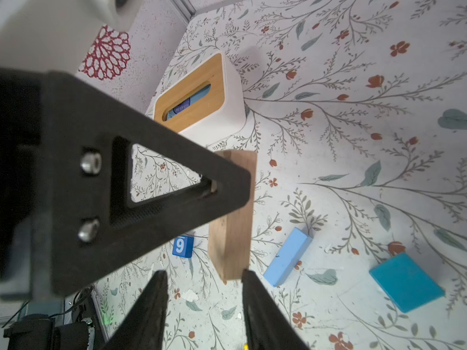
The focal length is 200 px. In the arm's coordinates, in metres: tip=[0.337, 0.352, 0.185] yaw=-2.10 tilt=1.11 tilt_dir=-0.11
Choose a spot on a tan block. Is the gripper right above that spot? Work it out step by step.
Tan block: at (229, 245)
Going straight down, the gripper lands at: (203, 281)
Error right in the picture ~ 0.017 m
Error up in the picture ~ 0.013 m
Picture right, in the arm's axes = (cos(yaw), sin(yaw)) = (cos(-2.10), sin(-2.10)) = (-0.505, -0.863)
Picture up, in the arm's axes = (-sin(yaw), cos(yaw)) = (0.863, -0.505)
Move = error right * picture right + error up * picture up = 0.017 * (-0.505, -0.863) + 0.013 * (0.863, -0.505) = (0.003, -0.021) m
Goal = tip + move = (0.337, 0.352) + (0.003, -0.021) = (0.340, 0.331) m
Length of the move = sqrt(0.003**2 + (-0.021)**2) = 0.021 m
Lined up (within 0.02 m)? 0.021 >= 0.02, so no
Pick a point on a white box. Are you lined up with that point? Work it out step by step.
White box: at (229, 99)
Going straight down, the gripper lands at: (203, 281)
Error right in the picture ~ -0.033 m (as if seen from straight overhead; perspective puts the point's pixel right of the landing spot)
Error up in the picture ~ 0.218 m
Picture right, in the arm's axes = (cos(yaw), sin(yaw)) = (cos(-2.10), sin(-2.10)) = (-0.505, -0.863)
Picture up, in the arm's axes = (-sin(yaw), cos(yaw)) = (0.863, -0.505)
Move = error right * picture right + error up * picture up = -0.033 * (-0.505, -0.863) + 0.218 * (0.863, -0.505) = (0.205, -0.082) m
Goal = tip + move = (0.337, 0.352) + (0.205, -0.082) = (0.542, 0.270) m
Length of the move = sqrt(0.205**2 + (-0.082)**2) = 0.221 m
Lined up (within 0.02 m)? 0.221 >= 0.02, so no
